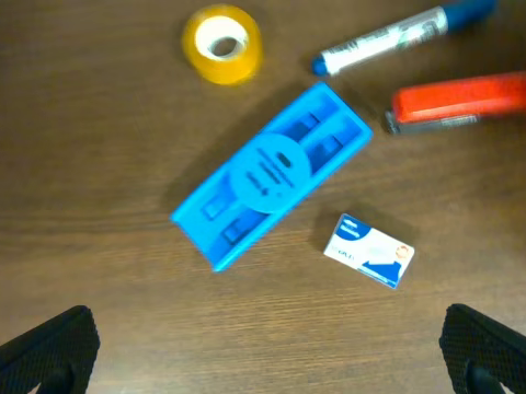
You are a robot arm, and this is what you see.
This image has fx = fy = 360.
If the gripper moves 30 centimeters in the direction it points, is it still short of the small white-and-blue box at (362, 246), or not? no
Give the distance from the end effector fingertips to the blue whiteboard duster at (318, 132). 16.8 centimeters
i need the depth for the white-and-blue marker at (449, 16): 25.4 centimeters
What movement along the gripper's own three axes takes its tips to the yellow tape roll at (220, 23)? left: 3.9 centimeters, up: 7.3 centimeters, forward: 22.3 centimeters
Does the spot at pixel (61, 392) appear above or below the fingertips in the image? below
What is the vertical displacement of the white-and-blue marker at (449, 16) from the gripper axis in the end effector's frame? up: 7.8 centimeters
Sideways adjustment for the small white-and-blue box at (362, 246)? right: 5.9 centimeters
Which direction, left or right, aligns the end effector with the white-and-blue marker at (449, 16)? right
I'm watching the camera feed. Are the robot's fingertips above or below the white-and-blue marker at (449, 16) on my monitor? below
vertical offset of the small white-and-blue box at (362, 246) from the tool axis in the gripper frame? down: 6.1 centimeters
